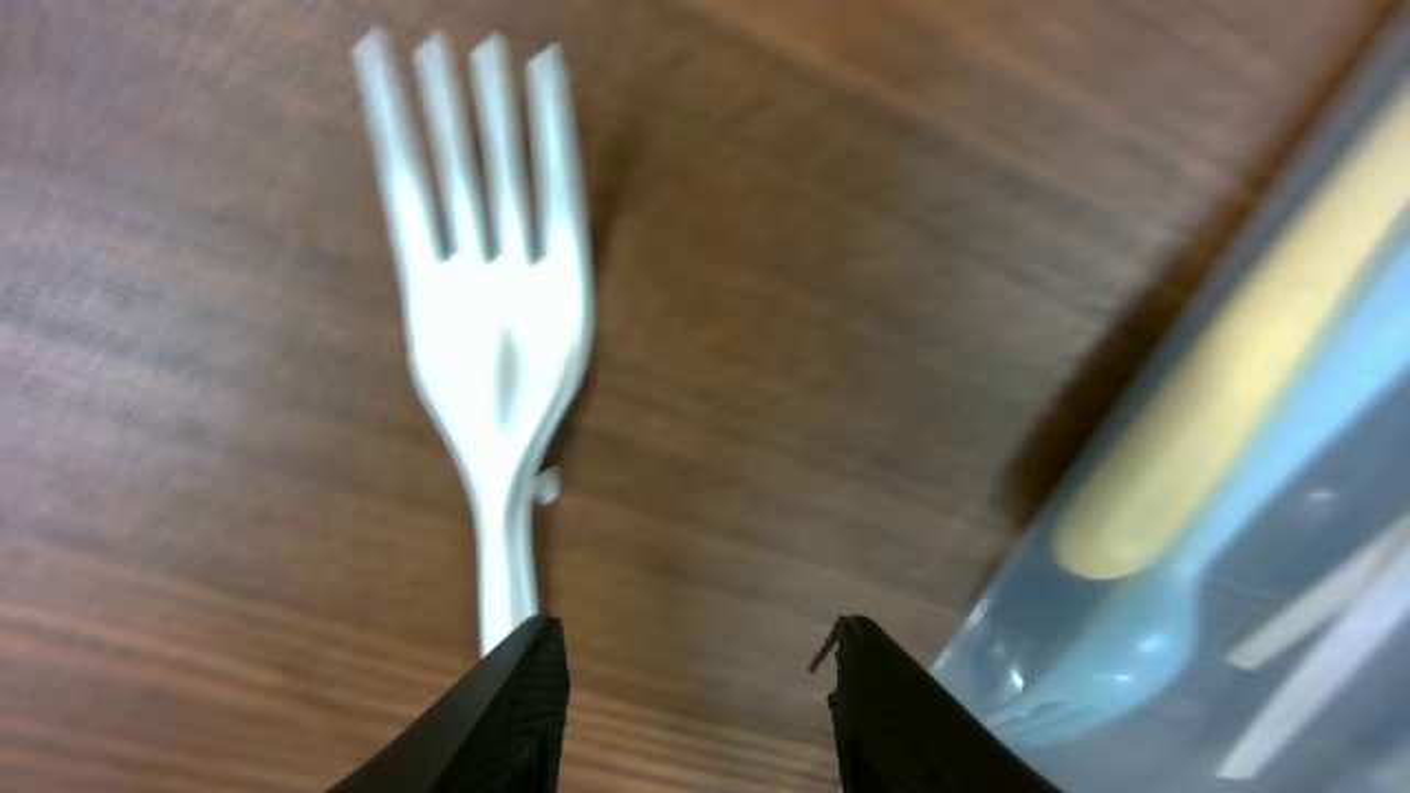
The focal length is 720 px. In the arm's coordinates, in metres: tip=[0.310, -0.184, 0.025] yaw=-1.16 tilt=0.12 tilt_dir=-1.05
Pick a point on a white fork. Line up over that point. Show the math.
White fork: at (496, 285)
Where the gripper would land: (676, 495)
Error right in the picture ≈ -0.028 m
Error up in the picture ≈ 0.039 m
Picture right, in the arm's axes = (cos(yaw), sin(yaw)) = (cos(-1.16), sin(-1.16)) = (0.399, -0.917)
Picture up, in the arm's axes = (-sin(yaw), cos(yaw)) = (0.917, 0.399)
Move = error right * picture right + error up * picture up = -0.028 * (0.399, -0.917) + 0.039 * (0.917, 0.399) = (0.025, 0.041) m
New position = tip + move = (0.310, -0.184) + (0.025, 0.041) = (0.335, -0.143) m
Length of the move = sqrt(0.025^2 + 0.041^2) = 0.048 m
Lined up before the move (within 0.02 m)? 0.048 >= 0.02, so no
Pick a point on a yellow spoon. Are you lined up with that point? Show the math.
Yellow spoon: at (1177, 450)
Where the gripper would land: (676, 495)
Error right in the picture ≈ 0.086 m
Error up in the picture ≈ 0.010 m
Picture right, in the arm's axes = (cos(yaw), sin(yaw)) = (cos(-1.16), sin(-1.16)) = (0.399, -0.917)
Picture up, in the arm's axes = (-sin(yaw), cos(yaw)) = (0.917, 0.399)
Move = error right * picture right + error up * picture up = 0.086 * (0.399, -0.917) + 0.010 * (0.917, 0.399) = (0.043, -0.075) m
New position = tip + move = (0.310, -0.184) + (0.043, -0.075) = (0.353, -0.259) m
Length of the move = sqrt(0.043^2 + (-0.075)^2) = 0.086 m
Lined up (within 0.02 m)? 0.086 >= 0.02, so no
